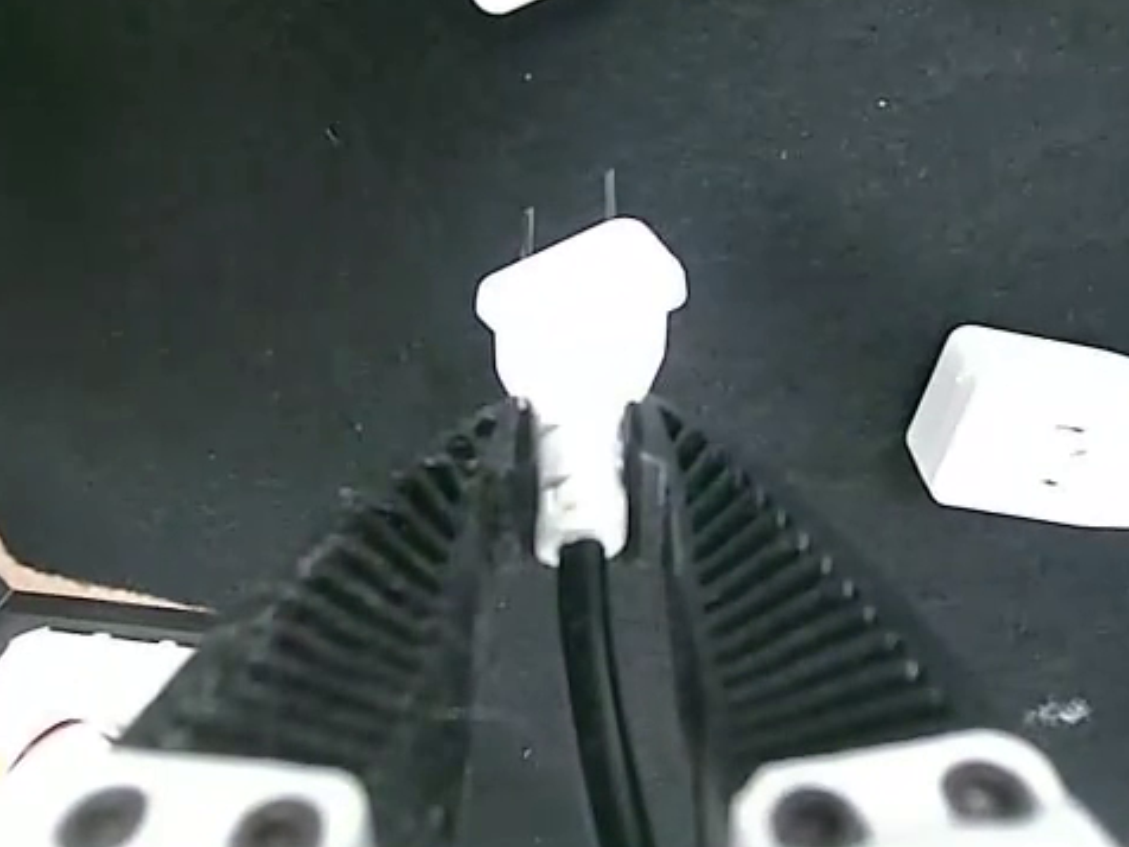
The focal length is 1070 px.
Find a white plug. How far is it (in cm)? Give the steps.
Pixel: (1028, 428)
Edge pixels: (1054, 521), (1088, 346)
Size in the image = sqrt((1088 - 1054)^2 + (521 - 346)^2) = 178 px
Physical size: about 3.4 cm
Distance = focal length * physical size / size in the image = 1070 * 3.4 / 178 = 20.4 cm
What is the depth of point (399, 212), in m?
0.201
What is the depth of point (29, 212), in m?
0.204
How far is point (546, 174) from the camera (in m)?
0.197
